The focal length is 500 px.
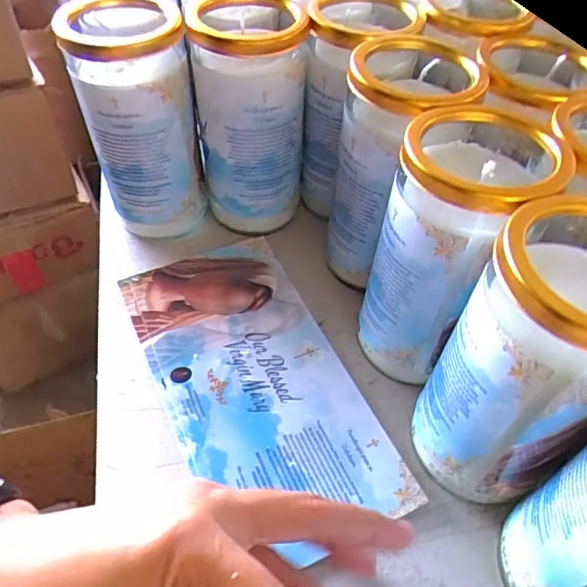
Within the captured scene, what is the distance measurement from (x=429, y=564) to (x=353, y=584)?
38 mm

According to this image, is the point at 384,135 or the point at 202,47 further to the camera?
the point at 202,47

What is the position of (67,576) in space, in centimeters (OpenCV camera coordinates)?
(-7.4, 9.3, 16.3)

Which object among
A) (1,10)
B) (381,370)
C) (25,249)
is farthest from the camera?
(25,249)

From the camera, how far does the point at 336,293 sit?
345 millimetres

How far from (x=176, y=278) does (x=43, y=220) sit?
27.01 inches

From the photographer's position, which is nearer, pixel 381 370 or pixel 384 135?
pixel 384 135

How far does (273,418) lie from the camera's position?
278 mm

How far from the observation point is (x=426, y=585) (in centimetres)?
22.8

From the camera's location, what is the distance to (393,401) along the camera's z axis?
0.292 metres

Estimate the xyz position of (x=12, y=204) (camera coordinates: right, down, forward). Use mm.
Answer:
(-488, -155, 866)

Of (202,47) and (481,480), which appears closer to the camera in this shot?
(481,480)

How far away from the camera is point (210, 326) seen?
12.44 inches

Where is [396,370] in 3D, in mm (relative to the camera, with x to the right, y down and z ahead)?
(59, 44, 288)

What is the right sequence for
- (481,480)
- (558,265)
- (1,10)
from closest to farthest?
(558,265) → (481,480) → (1,10)

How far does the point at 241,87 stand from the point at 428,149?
11.0 cm

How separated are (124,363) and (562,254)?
23.8cm

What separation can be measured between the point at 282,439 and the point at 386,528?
0.251 ft

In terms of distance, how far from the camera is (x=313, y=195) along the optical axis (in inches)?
14.54

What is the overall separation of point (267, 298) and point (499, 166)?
16.3cm

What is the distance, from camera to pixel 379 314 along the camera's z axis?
0.269 metres

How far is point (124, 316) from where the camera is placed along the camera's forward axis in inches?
12.74

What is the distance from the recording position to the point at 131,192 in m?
0.329
